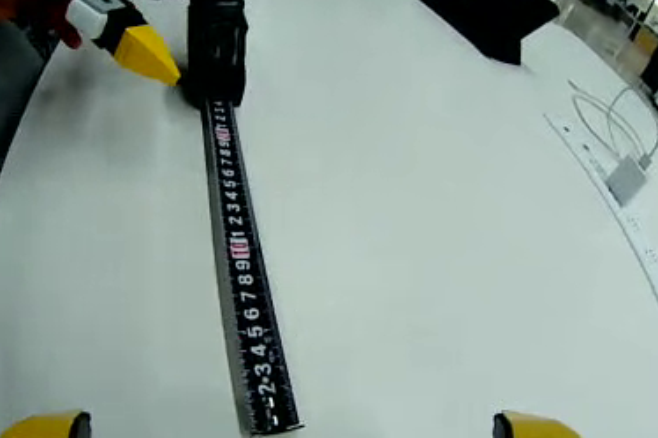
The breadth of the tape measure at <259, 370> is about 0.025 m.
